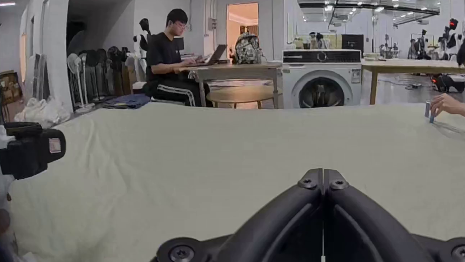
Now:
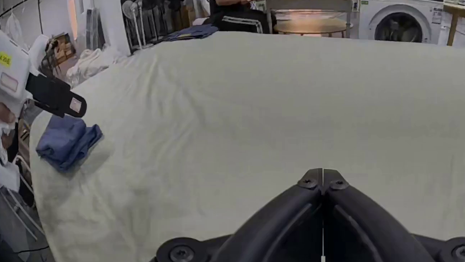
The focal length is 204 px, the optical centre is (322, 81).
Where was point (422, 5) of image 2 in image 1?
[340, 68]
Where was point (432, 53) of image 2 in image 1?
[345, 114]
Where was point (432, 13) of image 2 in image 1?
[351, 74]
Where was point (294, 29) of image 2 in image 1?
[226, 98]
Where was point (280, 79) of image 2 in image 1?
[193, 154]
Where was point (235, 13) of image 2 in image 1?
[169, 82]
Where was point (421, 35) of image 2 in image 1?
[343, 95]
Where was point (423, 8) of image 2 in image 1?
[342, 71]
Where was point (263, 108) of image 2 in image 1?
[176, 179]
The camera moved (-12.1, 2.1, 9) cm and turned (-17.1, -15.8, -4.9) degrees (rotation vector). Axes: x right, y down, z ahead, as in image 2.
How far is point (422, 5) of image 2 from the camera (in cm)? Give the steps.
In image 1: (340, 68)
Lens distortion: too large to triangulate
Depth ≈ 121.4 cm
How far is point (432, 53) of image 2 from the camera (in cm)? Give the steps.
In image 1: (345, 114)
Lens distortion: too large to triangulate
Depth ≈ 74.8 cm
